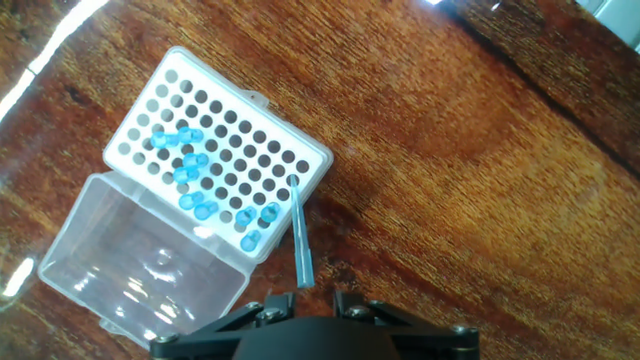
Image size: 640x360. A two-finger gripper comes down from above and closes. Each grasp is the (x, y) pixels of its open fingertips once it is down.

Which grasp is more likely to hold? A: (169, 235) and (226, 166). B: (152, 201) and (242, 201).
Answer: A

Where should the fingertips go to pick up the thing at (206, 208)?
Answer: [[185, 224], [216, 183]]

